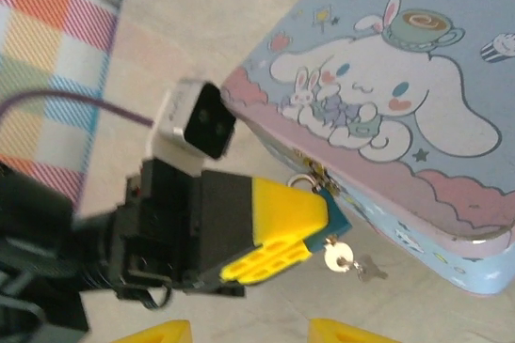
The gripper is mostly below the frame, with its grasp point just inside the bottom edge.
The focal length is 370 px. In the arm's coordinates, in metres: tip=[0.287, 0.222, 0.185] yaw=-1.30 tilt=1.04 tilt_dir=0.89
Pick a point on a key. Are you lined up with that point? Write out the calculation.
Key: pixel (341, 257)
Going straight down, the gripper lands at: (464, 326)
Offset right in the picture ≈ -0.023 m
Offset up in the picture ≈ 0.032 m
Picture right, in the arm's axes = (cos(yaw), sin(yaw)) = (cos(-1.30), sin(-1.30)) = (0.267, -0.964)
Picture up, in the arm's axes = (-sin(yaw), cos(yaw)) = (0.964, 0.267)
Move = offset right × picture right + offset up × picture up = -0.023 × (0.267, -0.964) + 0.032 × (0.964, 0.267) = (0.025, 0.031) m
New position = tip + move = (0.287, 0.222) + (0.025, 0.031) = (0.312, 0.253) m
Distance to move = √(0.025² + 0.031²) = 0.040 m
Lined up (within 0.02 m)? 0.040 ≥ 0.02, so no
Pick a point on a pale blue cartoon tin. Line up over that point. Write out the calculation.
Pale blue cartoon tin: pixel (397, 114)
Going straight down, the gripper lands at: (464, 326)
Offset right in the picture ≈ 0.020 m (measured parallel to the ground, though from here the point appears left of the landing spot)
Offset up in the picture ≈ 0.086 m
Picture right, in the arm's axes = (cos(yaw), sin(yaw)) = (cos(-1.30), sin(-1.30)) = (0.267, -0.964)
Picture up, in the arm's axes = (-sin(yaw), cos(yaw)) = (0.964, 0.267)
Move = offset right × picture right + offset up × picture up = 0.020 × (0.267, -0.964) + 0.086 × (0.964, 0.267) = (0.088, 0.004) m
New position = tip + move = (0.287, 0.222) + (0.088, 0.004) = (0.375, 0.226) m
Distance to move = √(0.088² + 0.004²) = 0.088 m
Lined up before moving (within 0.02 m)? 0.088 ≥ 0.02, so no
